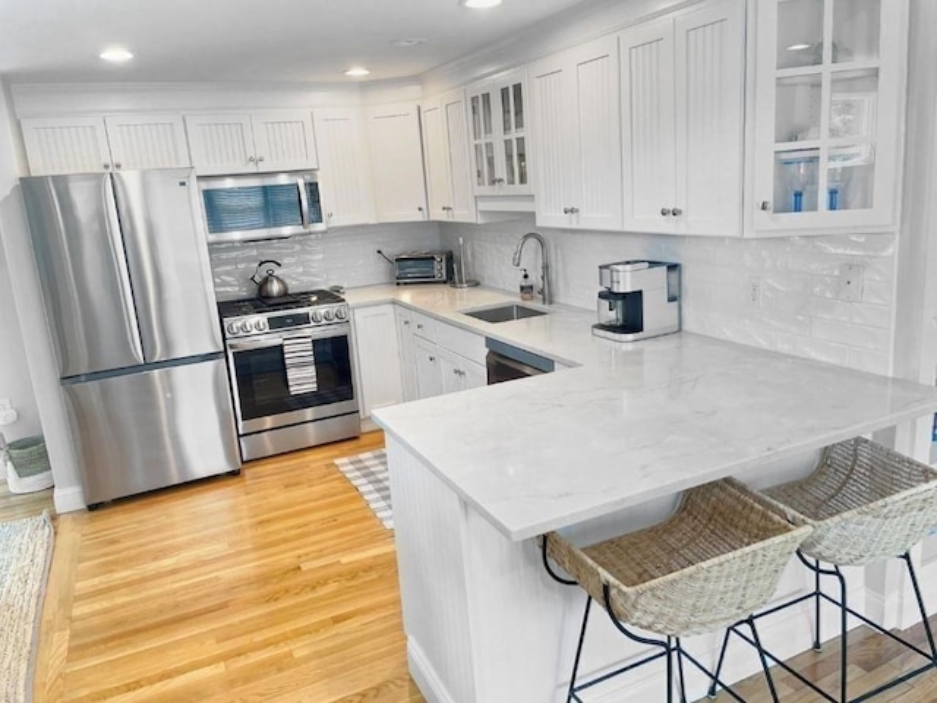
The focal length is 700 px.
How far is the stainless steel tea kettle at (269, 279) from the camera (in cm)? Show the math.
Edge pixels: (269, 258), (269, 298)
True size ~ 27.6 cm
Apparent size = 298 - 258 = 40 px
Distance from the camera = focal length * true size / apparent size = 700 * 27.6 / 40 = 483.0 cm
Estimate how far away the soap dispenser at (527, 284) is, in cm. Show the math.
Edge pixels: (525, 268), (526, 300)
True size ~ 20.0 cm
Apparent size = sqrt((526 - 525)**2 + (300 - 268)**2) = 32 px
Distance from the camera = focal length * true size / apparent size = 700 * 20.0 / 32 = 437.5 cm
